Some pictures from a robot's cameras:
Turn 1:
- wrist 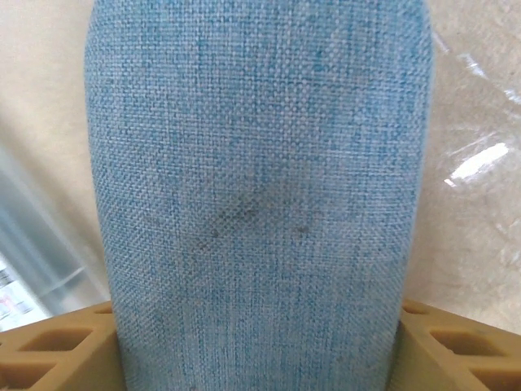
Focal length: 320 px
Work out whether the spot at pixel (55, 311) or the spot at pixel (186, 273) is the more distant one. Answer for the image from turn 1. Probably the spot at pixel (55, 311).
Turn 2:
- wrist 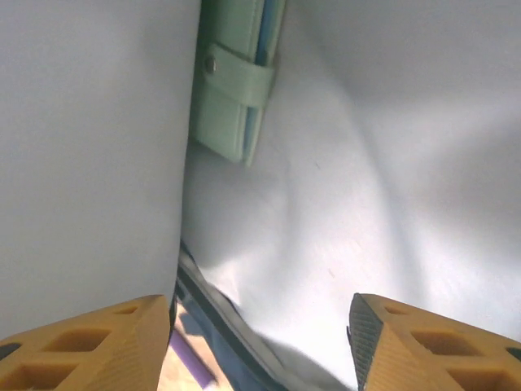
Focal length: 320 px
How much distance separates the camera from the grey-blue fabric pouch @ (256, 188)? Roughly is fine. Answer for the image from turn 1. Estimated at 6 cm.
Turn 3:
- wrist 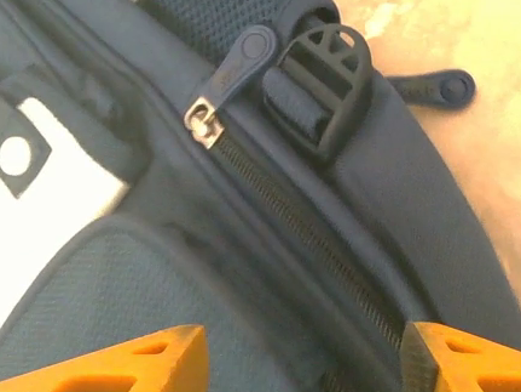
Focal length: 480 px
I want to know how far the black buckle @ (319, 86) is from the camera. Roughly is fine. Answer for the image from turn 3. Roughly 13 cm.
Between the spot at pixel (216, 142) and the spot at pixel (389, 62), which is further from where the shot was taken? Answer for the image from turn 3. Looks like the spot at pixel (389, 62).
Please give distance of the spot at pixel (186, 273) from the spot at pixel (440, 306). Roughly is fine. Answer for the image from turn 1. 8 cm
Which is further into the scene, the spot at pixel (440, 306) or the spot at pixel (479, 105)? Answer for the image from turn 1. Farther: the spot at pixel (440, 306)
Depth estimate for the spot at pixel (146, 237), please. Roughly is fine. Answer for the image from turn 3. Depth: 14 cm.
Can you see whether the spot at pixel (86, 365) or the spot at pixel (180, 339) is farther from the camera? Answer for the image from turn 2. It's the spot at pixel (180, 339).
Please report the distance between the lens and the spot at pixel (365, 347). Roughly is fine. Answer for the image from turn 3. The camera is 12 cm from the spot at pixel (365, 347).
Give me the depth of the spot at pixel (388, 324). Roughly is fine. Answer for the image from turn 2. Roughly 7 cm.
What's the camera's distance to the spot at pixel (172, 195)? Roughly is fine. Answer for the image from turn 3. Approximately 15 cm.
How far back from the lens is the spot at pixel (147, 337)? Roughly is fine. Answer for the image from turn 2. I'd say 8 cm.
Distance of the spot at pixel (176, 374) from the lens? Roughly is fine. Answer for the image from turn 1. 7 cm, roughly.
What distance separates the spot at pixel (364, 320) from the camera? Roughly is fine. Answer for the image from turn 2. Roughly 8 cm from the viewpoint.
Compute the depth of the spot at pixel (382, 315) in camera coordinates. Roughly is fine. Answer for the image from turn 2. I'd estimate 8 cm.
